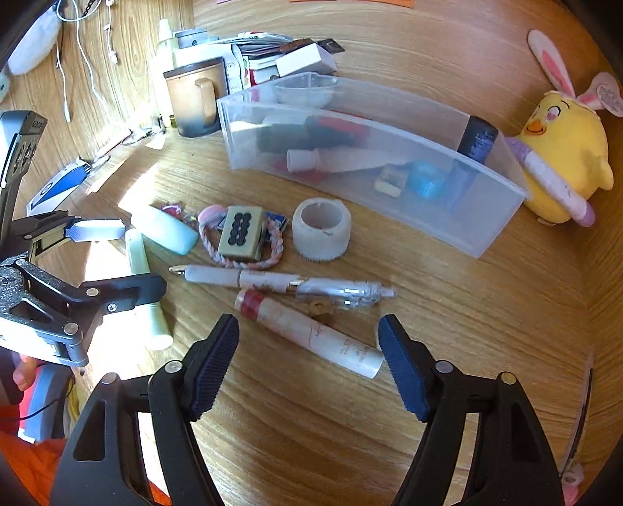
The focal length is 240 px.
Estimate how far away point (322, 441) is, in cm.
9.2
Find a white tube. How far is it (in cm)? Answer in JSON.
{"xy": [331, 345], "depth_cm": 11.2}
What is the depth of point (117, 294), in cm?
9.4
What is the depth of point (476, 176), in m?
0.12
